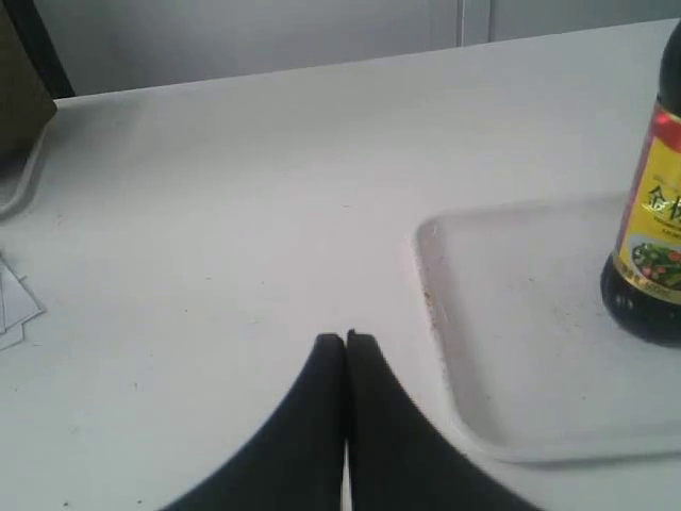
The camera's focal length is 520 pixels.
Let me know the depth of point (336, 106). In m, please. Its depth is about 0.588 m.
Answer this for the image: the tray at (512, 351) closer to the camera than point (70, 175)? yes
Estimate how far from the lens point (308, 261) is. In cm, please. 37.9 cm, roughly.
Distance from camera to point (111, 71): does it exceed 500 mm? yes
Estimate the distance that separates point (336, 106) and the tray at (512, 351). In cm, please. roughly 37.1 cm
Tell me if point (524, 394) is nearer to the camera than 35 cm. yes
